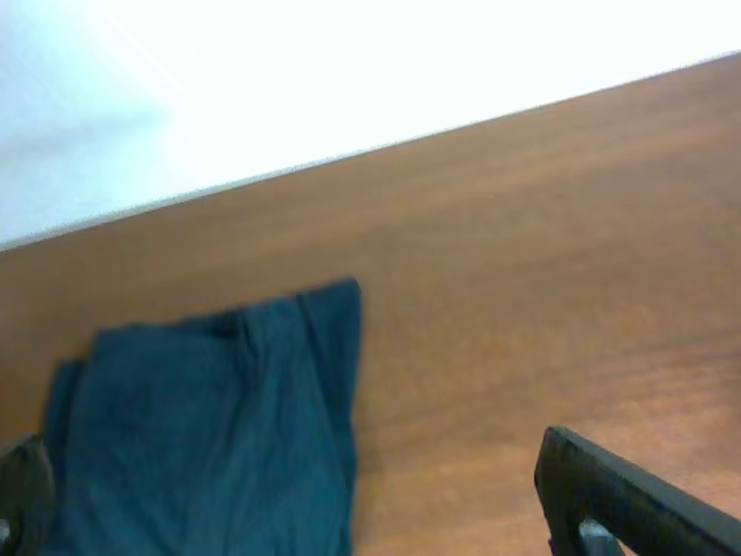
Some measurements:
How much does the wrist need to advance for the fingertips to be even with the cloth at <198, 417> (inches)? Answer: Approximately 10 in.
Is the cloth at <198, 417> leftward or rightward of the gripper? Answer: Hmm, left.
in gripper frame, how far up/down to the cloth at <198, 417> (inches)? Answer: Move 8 in down.
